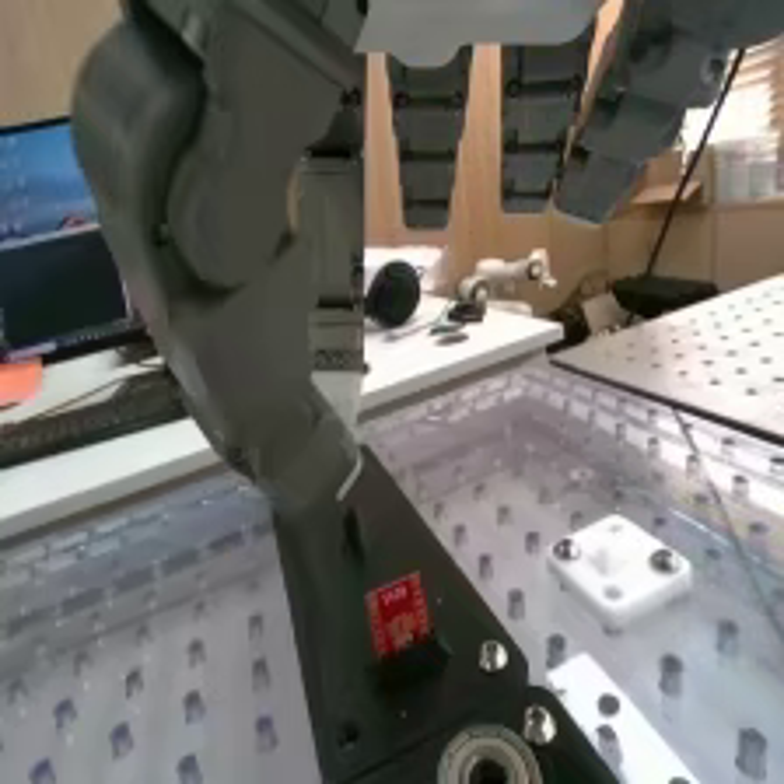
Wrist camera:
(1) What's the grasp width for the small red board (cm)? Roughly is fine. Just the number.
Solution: 2
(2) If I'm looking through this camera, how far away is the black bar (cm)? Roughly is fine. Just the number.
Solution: 16
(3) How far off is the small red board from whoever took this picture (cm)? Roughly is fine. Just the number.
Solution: 16
